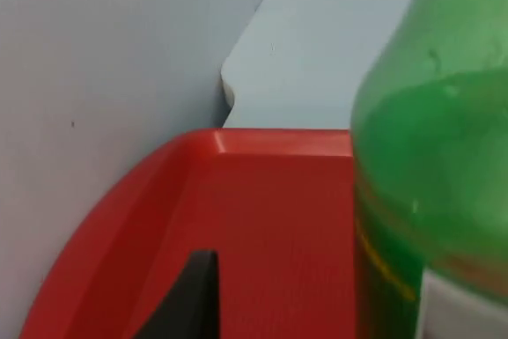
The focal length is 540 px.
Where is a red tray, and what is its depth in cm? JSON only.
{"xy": [262, 197], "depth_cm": 30.9}
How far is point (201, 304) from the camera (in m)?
0.09
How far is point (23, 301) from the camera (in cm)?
24.2
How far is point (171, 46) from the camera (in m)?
0.36
